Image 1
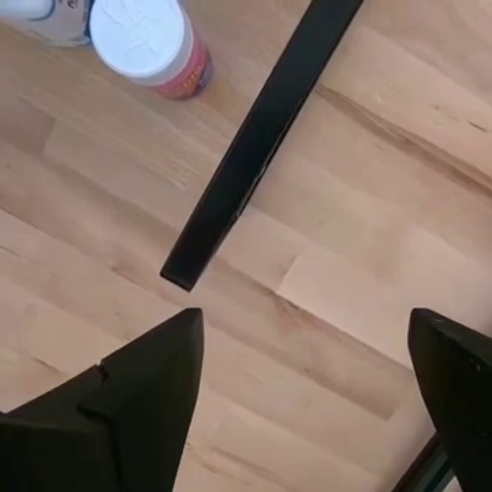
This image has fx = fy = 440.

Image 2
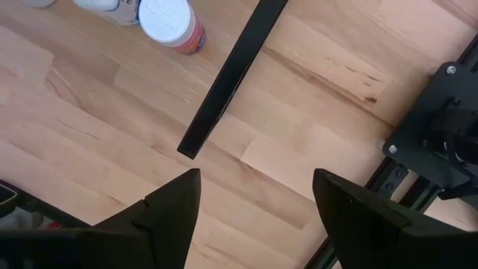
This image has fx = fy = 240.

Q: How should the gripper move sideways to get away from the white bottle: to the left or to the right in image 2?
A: right
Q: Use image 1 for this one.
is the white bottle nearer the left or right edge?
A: left
